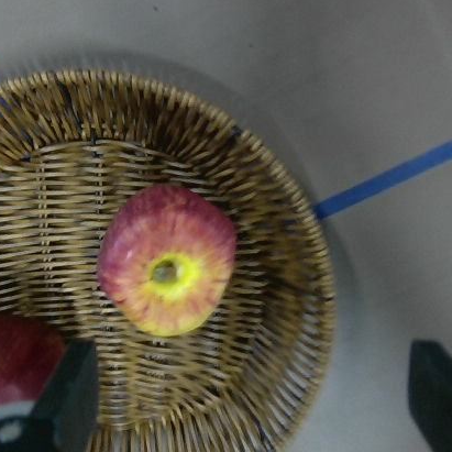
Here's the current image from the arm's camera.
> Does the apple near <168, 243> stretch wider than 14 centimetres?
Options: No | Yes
No
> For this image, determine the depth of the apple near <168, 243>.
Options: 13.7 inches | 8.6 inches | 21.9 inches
8.6 inches
